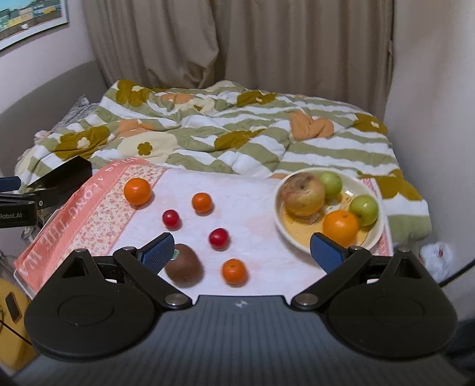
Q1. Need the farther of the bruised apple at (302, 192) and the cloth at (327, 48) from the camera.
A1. the cloth

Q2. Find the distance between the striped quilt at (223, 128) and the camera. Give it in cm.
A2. roughly 97 cm

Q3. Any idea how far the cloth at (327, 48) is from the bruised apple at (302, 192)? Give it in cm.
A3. roughly 124 cm

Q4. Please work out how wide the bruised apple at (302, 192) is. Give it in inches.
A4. roughly 3 in

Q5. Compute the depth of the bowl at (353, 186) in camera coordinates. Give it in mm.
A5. roughly 395 mm

